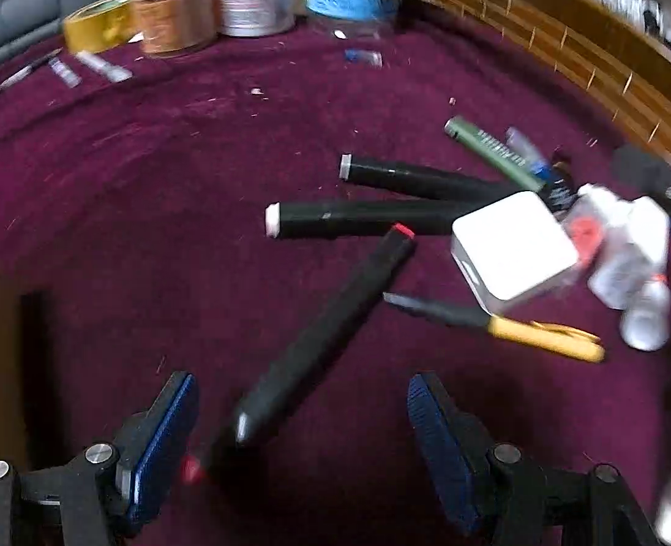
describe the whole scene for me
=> A gripper with two blue-padded fingers is over a dark purple cloth, with a black marker lying between the fingers and reaching up the middle. More markers, a pen and a white rounded box are to the right, next to some small clear bottles. Jars and a roll of yellow tape sit along the back.
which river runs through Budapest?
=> The Danube runs through Budapest.
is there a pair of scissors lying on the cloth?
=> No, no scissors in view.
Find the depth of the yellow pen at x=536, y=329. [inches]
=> 6.4
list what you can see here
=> Black markers, a green marker, a yellow and dark pen, a white rounded box, small bottles, jars, a roll of yellow tape, a purple cloth and two gripper fingers.
